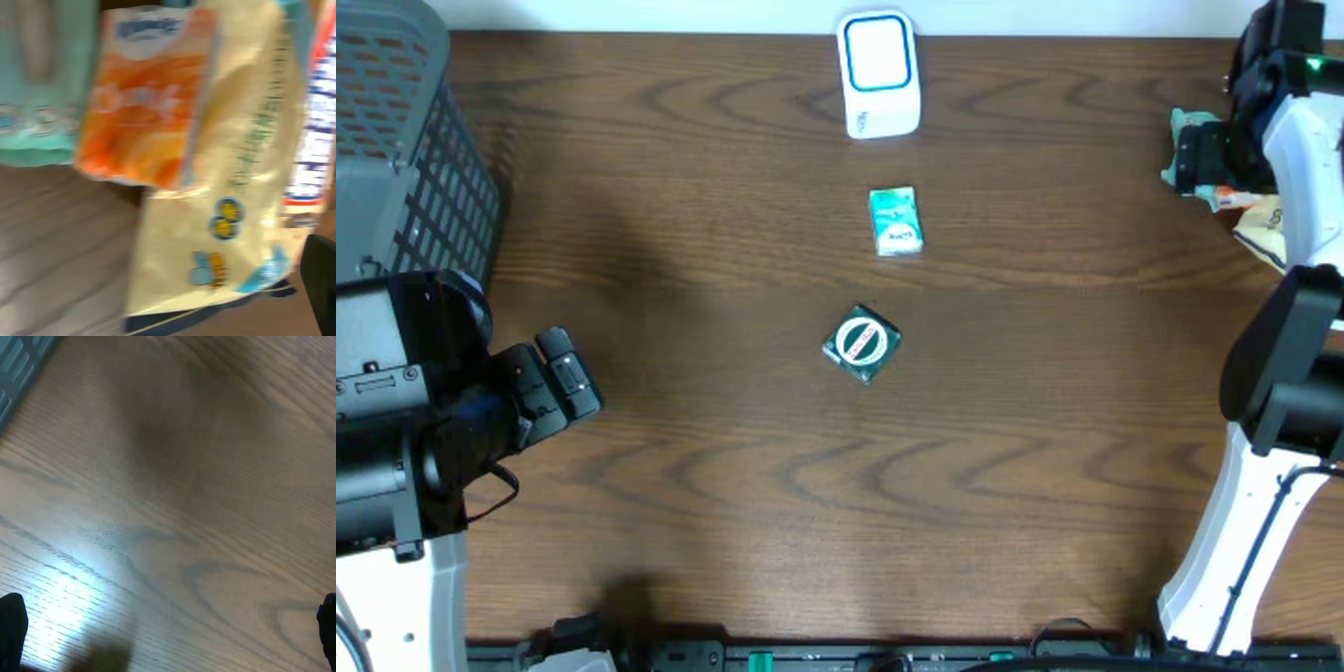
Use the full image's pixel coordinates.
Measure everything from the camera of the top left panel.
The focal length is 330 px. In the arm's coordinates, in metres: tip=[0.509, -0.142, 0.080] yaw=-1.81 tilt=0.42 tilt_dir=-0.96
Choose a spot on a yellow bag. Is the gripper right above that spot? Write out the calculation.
Yellow bag: at (248, 153)
Going straight down, the gripper lands at: (80, 198)
Gap right in the image ≈ 0.061 m
Gap up in the image ≈ 0.029 m
Image right, in the arm's axes = (cos(yaw), sin(yaw)) = (cos(-1.81), sin(-1.81)) = (-0.237, -0.972)
Image up, in the arm's axes = (-sin(yaw), cos(yaw)) = (0.972, -0.237)
Move = gap right × image right + gap up × image up = 0.061 × (-0.237, -0.972) + 0.029 × (0.972, -0.237) = (0.014, -0.066) m
Goal = tip + move = (0.509, -0.142) + (0.014, -0.066) = (0.523, -0.208) m
Distance to move = √(0.014² + (-0.066)²) = 0.067 m
Lined up (within 0.02 m)? 0.067 ≥ 0.02, so no
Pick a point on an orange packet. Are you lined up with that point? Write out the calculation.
Orange packet: at (147, 102)
Going straight down, the gripper lands at: (80, 198)
Gap right in the image ≈ 0.019 m
Gap up in the image ≈ 0.049 m
Image right, in the arm's axes = (cos(yaw), sin(yaw)) = (cos(-1.81), sin(-1.81)) = (-0.237, -0.972)
Image up, in the arm's axes = (-sin(yaw), cos(yaw)) = (0.972, -0.237)
Move = gap right × image right + gap up × image up = 0.019 × (-0.237, -0.972) + 0.049 × (0.972, -0.237) = (0.043, -0.030) m
Goal = tip + move = (0.509, -0.142) + (0.043, -0.030) = (0.552, -0.172) m
Distance to move = √(0.043² + (-0.030)²) = 0.052 m
Lined up (within 0.02 m)? 0.052 ≥ 0.02, so no
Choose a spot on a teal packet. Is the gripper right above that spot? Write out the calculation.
Teal packet: at (5, 72)
Going straight down, the gripper lands at: (80, 198)
Gap right in the image ≈ -0.033 m
Gap up in the image ≈ 0.060 m
Image right, in the arm's axes = (cos(yaw), sin(yaw)) = (cos(-1.81), sin(-1.81)) = (-0.237, -0.972)
Image up, in the arm's axes = (-sin(yaw), cos(yaw)) = (0.972, -0.237)
Move = gap right × image right + gap up × image up = -0.033 × (-0.237, -0.972) + 0.060 × (0.972, -0.237) = (0.066, 0.018) m
Goal = tip + move = (0.509, -0.142) + (0.066, 0.018) = (0.575, -0.124) m
Distance to move = √(0.066² + 0.018²) = 0.068 m
Lined up (within 0.02 m)? 0.068 ≥ 0.02, so no
